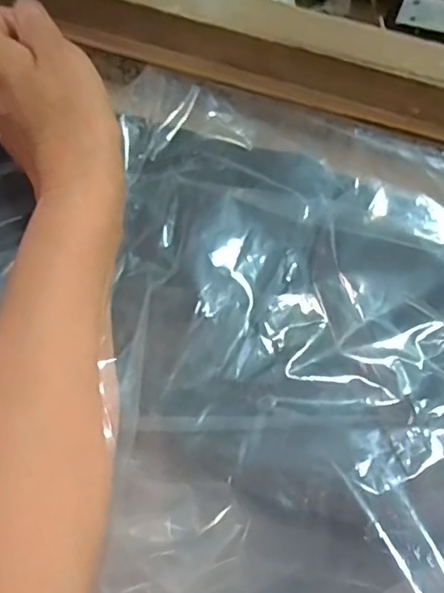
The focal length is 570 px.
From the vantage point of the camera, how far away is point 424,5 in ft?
1.227

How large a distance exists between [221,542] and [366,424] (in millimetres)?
119

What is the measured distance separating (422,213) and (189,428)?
0.198 metres

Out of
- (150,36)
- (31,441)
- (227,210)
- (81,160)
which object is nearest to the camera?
(31,441)

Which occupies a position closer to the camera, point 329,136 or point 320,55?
point 320,55

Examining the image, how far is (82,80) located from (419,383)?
237mm

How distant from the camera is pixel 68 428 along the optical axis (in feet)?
0.901

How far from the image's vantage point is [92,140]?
0.302 m

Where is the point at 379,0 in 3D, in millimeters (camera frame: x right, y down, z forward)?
(115, -207, 436)

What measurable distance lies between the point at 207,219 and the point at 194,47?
0.364ft

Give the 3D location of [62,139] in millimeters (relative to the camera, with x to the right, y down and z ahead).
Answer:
(-75, -72, 300)

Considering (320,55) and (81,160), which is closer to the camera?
(81,160)

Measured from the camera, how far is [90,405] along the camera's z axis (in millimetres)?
282

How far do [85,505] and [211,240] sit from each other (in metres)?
0.155

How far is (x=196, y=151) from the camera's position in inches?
15.28

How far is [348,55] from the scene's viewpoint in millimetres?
341

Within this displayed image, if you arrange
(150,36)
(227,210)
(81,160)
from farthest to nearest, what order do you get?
1. (150,36)
2. (227,210)
3. (81,160)

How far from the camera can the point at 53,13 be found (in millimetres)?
386

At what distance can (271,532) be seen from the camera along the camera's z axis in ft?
1.113

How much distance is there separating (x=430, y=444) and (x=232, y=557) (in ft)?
0.464

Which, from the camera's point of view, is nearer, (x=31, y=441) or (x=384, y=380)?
(x=31, y=441)

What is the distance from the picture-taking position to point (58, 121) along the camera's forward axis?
30.4 centimetres

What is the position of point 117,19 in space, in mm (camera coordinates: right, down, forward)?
(-59, -160, 378)
